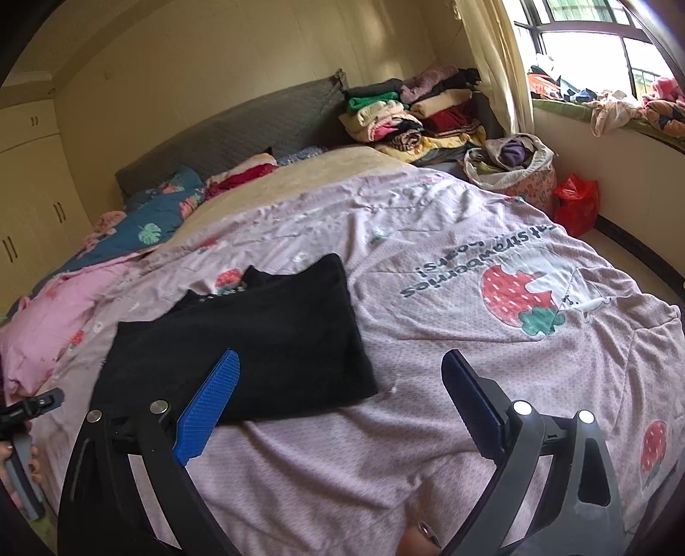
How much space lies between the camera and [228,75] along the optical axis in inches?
62.09

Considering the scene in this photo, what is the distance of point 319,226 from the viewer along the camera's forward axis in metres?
0.54

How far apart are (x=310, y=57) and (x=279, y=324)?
7.807 ft

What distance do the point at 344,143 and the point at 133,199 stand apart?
1.68 metres

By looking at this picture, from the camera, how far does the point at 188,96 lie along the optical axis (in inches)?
62.24

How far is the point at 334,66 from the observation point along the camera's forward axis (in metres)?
1.71

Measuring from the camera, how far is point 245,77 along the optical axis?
1625 mm

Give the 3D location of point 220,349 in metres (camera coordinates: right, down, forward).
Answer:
(-0.135, 0.078, 0.268)

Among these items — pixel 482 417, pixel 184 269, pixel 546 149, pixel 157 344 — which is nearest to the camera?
pixel 482 417

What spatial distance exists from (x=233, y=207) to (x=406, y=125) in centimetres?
112.1

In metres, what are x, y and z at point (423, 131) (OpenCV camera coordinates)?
(0.520, -0.929, 1.395)

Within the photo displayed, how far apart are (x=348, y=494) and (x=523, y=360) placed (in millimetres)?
180

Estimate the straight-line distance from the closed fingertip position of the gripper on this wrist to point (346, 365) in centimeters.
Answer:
9.8

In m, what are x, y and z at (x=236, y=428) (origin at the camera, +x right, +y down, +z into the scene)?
(-0.095, 0.135, 0.200)

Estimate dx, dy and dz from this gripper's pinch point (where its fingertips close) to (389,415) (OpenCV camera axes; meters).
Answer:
(0.037, 0.068, 0.053)

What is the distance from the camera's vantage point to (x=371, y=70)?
1768 mm

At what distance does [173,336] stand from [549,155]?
1.61m

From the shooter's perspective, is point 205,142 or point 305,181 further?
point 205,142

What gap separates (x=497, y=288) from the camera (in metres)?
0.26

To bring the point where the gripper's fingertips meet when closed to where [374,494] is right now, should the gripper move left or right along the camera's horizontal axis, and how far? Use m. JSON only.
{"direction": "right", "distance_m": 0.022}

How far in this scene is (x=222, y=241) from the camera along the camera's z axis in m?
0.64

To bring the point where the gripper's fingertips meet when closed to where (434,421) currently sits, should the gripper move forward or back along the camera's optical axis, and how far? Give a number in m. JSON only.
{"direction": "forward", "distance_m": 0.034}

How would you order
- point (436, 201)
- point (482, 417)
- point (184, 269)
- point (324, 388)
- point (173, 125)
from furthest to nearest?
point (173, 125), point (184, 269), point (436, 201), point (324, 388), point (482, 417)

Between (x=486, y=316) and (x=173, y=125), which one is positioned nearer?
(x=486, y=316)

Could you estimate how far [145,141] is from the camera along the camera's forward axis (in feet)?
5.42

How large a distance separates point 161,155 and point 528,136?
2662 mm

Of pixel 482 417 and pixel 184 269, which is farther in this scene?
pixel 184 269
